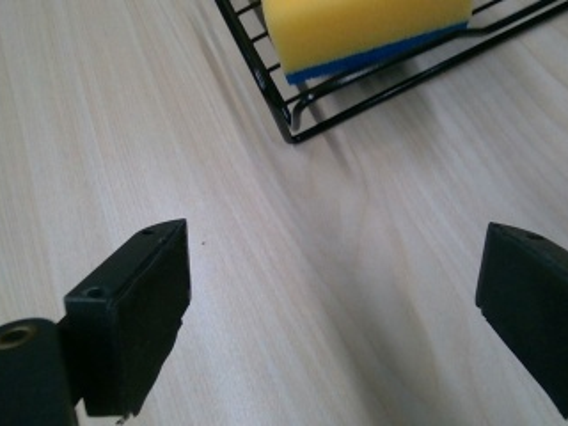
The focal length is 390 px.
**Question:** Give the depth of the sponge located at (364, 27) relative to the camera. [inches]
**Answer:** Maybe 5.0 inches.

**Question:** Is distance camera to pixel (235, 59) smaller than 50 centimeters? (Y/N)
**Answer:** Y

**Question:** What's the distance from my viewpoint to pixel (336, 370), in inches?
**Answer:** It's roughly 5.8 inches from the lens.

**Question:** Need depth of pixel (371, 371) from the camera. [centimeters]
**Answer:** About 14.5 centimeters.

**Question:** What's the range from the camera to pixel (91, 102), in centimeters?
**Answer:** It's 21.8 centimeters away.

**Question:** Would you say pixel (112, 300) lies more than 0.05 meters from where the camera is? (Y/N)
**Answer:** Y

